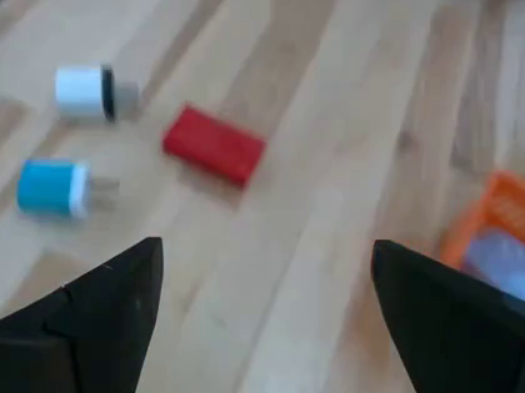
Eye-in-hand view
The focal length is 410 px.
If the aim is to nudge the light-blue cube at (55, 187) so it ends up nearer the red flat rectangle at (214, 145), should the gripper contact the light-blue cube at (55, 187) on its left or right side from the camera's perspective?
A: right B: left
=> B
Reading the image from its right edge, does the white cube at (86, 91) come later than the red flat rectangle at (214, 145)?
A: yes B: no
=> A
Moving your eyes downward from the top of the picture, which do you hit first: the white cube at (86, 91) or the light-blue cube at (55, 187)?
A: the white cube B: the light-blue cube
=> A
If the photo is cropped starting at the upper edge, would the white cube at (86, 91) be removed before the light-blue cube at (55, 187)?
A: yes B: no
=> A
